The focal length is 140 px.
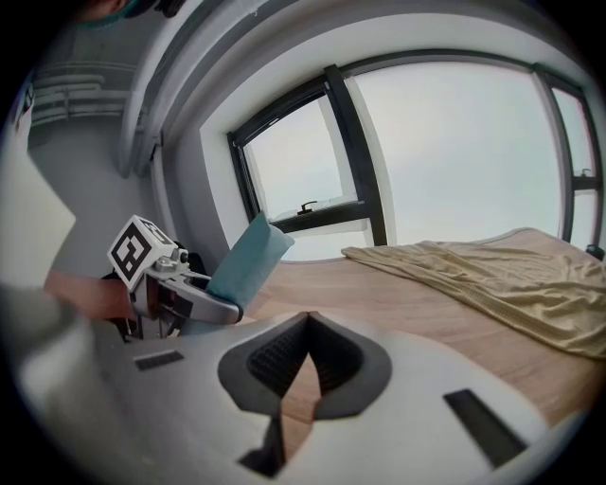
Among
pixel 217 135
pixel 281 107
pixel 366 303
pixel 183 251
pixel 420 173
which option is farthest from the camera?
pixel 217 135

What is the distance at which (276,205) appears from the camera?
3.698 ft

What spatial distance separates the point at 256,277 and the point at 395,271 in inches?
15.46

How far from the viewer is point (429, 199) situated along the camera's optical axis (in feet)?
2.159

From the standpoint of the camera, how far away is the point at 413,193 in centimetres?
69.3

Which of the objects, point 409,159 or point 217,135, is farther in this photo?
point 217,135

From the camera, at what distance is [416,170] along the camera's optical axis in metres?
0.646

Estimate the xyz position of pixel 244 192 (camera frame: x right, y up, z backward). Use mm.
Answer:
(-507, 393, -1101)

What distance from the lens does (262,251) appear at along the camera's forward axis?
6.77 inches

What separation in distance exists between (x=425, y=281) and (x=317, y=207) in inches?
31.08

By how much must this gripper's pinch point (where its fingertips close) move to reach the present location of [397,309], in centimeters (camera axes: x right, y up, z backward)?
(20.1, -9.4, -15.0)

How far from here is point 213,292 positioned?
0.487 feet

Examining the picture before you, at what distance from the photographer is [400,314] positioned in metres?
0.243

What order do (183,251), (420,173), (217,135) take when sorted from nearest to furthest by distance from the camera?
(183,251) < (420,173) < (217,135)

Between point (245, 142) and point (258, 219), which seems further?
point (245, 142)

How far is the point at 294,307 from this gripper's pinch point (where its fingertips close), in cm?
29.2

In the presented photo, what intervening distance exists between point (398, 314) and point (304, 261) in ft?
1.578

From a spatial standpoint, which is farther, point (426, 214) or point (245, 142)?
point (245, 142)

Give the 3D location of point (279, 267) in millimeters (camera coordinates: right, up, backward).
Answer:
(-130, -137, -694)

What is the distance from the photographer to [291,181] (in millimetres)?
1008

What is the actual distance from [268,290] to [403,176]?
910 millimetres

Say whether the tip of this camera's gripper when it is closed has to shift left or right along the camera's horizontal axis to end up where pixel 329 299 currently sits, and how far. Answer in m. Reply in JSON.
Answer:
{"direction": "right", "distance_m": 0.069}

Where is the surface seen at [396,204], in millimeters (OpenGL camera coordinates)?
(537, 214, -755)

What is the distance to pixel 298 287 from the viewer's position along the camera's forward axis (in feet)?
1.528

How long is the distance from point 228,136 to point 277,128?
47.1cm

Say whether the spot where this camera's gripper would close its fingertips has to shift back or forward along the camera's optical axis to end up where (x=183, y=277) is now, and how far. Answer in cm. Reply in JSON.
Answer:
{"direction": "forward", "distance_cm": 5.5}

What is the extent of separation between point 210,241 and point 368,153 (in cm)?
127.4
